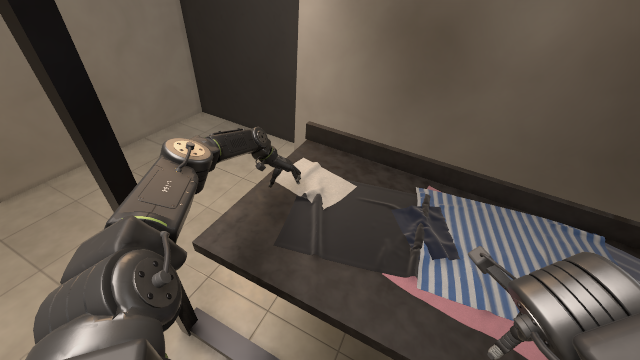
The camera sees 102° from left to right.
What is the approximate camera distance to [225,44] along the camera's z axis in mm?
2294

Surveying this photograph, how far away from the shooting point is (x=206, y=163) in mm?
513

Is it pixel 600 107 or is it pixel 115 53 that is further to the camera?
pixel 115 53

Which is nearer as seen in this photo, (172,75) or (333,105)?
(333,105)

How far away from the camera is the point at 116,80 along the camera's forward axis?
2030 mm

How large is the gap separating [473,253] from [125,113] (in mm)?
2667

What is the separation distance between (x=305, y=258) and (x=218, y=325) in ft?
2.48

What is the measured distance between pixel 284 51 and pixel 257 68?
1.084 feet

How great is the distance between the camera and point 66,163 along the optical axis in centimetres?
191.9

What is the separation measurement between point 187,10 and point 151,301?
275.6 centimetres

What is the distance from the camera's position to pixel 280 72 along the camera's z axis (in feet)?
7.23

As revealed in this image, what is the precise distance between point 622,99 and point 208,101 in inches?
116.11

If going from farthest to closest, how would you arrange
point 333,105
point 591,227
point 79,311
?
1. point 333,105
2. point 591,227
3. point 79,311

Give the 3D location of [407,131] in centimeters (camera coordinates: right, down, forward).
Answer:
(43.6, -24.2, 130.6)

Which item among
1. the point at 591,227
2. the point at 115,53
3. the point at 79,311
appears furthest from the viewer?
the point at 115,53

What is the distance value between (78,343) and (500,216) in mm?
1108

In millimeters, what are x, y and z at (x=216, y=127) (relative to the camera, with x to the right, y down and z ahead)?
(-1048, -532, 2656)

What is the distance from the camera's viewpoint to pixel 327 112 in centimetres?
144.7

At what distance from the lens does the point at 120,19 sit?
6.294 ft

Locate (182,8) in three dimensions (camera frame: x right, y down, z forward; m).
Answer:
(-1.201, -1.498, 2.290)

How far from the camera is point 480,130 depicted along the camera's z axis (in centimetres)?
115.9

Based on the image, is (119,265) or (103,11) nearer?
(119,265)

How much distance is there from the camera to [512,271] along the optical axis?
29.82 inches
